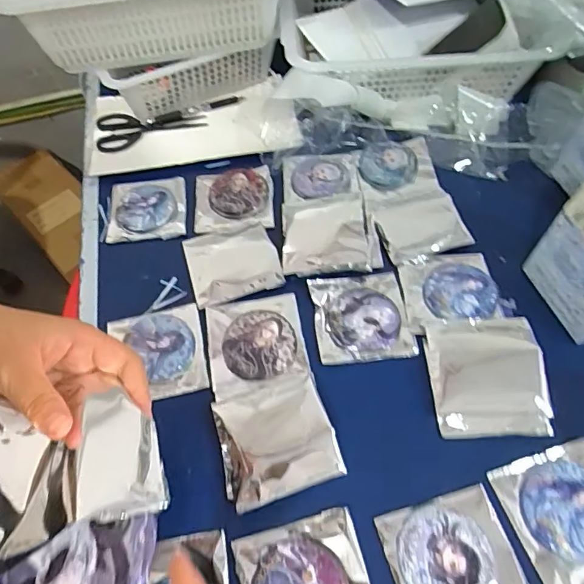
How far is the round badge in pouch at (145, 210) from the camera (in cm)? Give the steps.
Endpoints: (108, 211), (186, 211)
Physical span ~ 9.6 cm
Span in pixels = 186 - 108 = 78 px
Focal length ~ 470 px
Distance from the camera = focal length * physical span / span in pixels = 470 * 9.6 / 78 = 57.8 cm
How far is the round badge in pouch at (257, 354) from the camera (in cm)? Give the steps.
Endpoints: (208, 355), (303, 335)
Physical span ~ 9.7 cm
Span in pixels = sqrt((303 - 208)**2 + (355 - 335)**2) = 97 px
Distance from the camera = focal length * physical span / span in pixels = 470 * 9.7 / 97 = 47.0 cm
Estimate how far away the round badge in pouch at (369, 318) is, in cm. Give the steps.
Endpoints: (314, 325), (406, 315)
Physical span ~ 9.5 cm
Span in pixels = sqrt((406 - 314)**2 + (325 - 315)**2) = 93 px
Distance from the camera = focal length * physical span / span in pixels = 470 * 9.5 / 93 = 48.0 cm
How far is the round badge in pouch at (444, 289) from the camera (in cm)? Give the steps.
Endpoints: (404, 304), (496, 283)
Physical span ~ 9.9 cm
Span in pixels = sqrt((496 - 404)**2 + (304 - 283)**2) = 94 px
Distance from the camera = focal length * physical span / span in pixels = 470 * 9.9 / 94 = 49.5 cm
